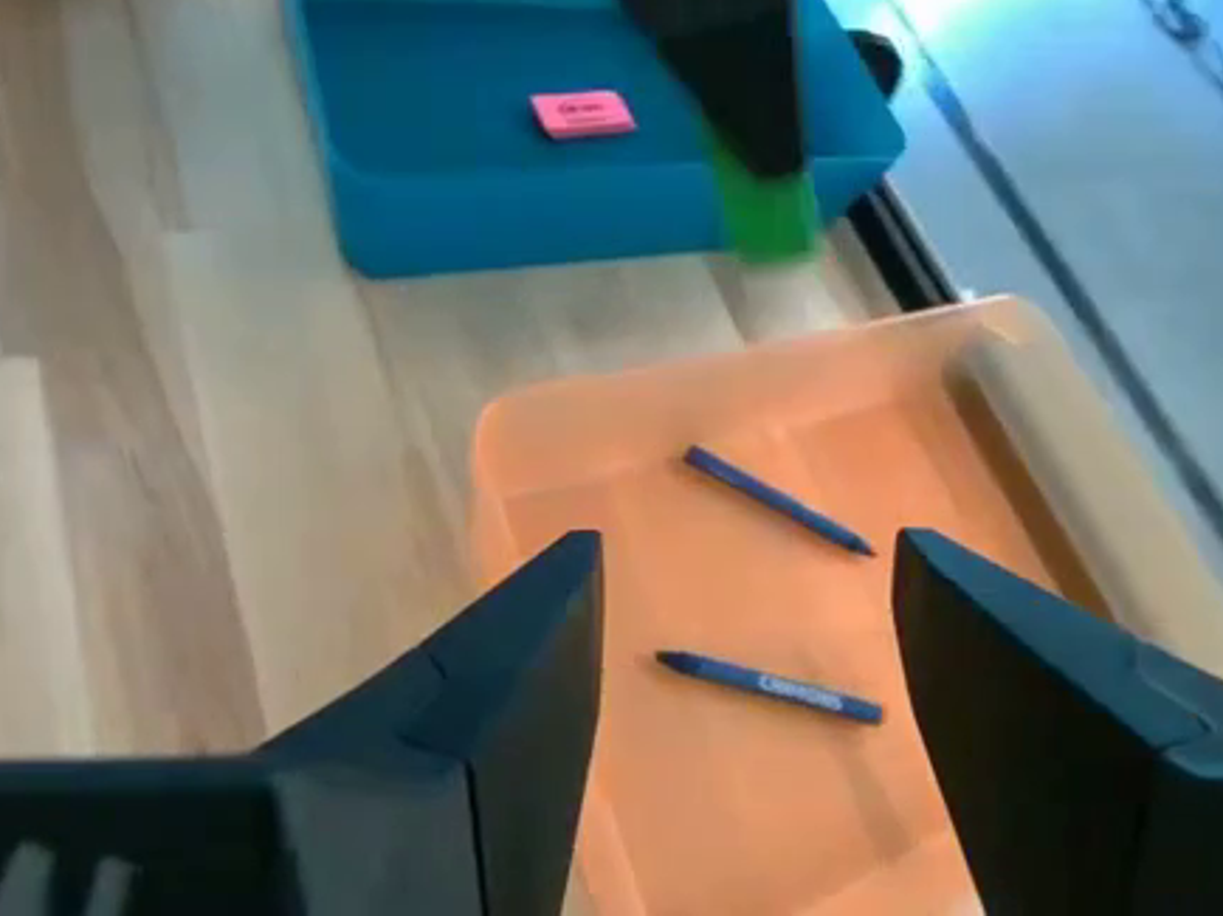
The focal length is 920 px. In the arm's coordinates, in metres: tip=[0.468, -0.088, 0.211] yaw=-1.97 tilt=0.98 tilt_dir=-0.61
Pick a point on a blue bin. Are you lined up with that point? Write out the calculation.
Blue bin: at (517, 142)
Where the gripper would land if lowered vertically: (497, 841)
Gap right in the image ≈ -0.026 m (measured in the arm's xy plane; from this camera angle, the point appears right of the landing spot)
Gap up in the image ≈ 0.304 m
Image right, in the arm's axes = (cos(yaw), sin(yaw)) = (cos(-1.97), sin(-1.97)) = (-0.389, -0.921)
Image up, in the arm's axes = (-sin(yaw), cos(yaw)) = (0.921, -0.389)
Move = gap right · image right + gap up · image up = -0.026 · (-0.389, -0.921) + 0.304 · (0.921, -0.389) = (0.290, -0.094) m
Target = tip + move = (0.468, -0.088) + (0.290, -0.094) = (0.758, -0.182) m
Length of the move = √(0.290² + (-0.094)²) = 0.305 m
Lined up (within 0.02 m)? 0.305 ≥ 0.02, so no
